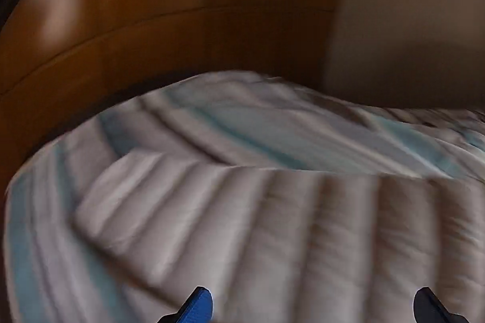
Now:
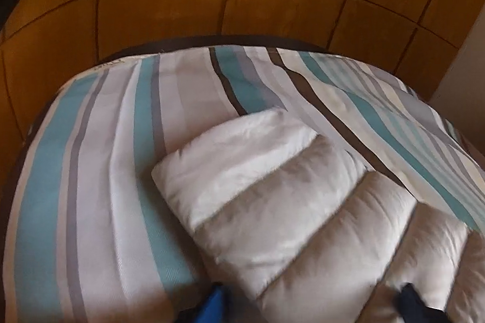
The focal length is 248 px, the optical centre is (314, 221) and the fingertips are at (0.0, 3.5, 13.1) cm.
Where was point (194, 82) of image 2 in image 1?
[91, 149]
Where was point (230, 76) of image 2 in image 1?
[111, 135]
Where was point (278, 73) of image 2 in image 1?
[138, 119]
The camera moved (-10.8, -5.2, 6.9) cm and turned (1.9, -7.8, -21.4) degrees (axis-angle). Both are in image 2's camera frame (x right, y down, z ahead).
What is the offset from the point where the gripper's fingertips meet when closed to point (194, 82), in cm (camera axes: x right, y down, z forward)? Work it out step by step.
In image 1: (91, 149)
Lens distortion: too large to triangulate
Depth ≈ 20.9 cm
Right of the camera ≈ -12.7 cm
Down from the camera ≈ -14.7 cm
From the fingertips = (right, down, depth) - fingertips = (-12.7, -14.7, 20.9) - (0.0, 3.5, 13.1) = (-12.7, -18.2, 7.8) cm
Would the fingertips close on that exact spot? no
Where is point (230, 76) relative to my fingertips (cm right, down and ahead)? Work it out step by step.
In image 1: (111, 135)
Lens distortion: too large to triangulate
Depth ≈ 23.1 cm
Right of the camera ≈ -9.5 cm
Down from the camera ≈ -16.2 cm
From the fingertips = (right, down, depth) - fingertips = (-9.5, -16.2, 23.1) - (0.0, 3.5, 13.1) = (-9.5, -19.7, 10.0) cm
Would the fingertips close on that exact spot? no
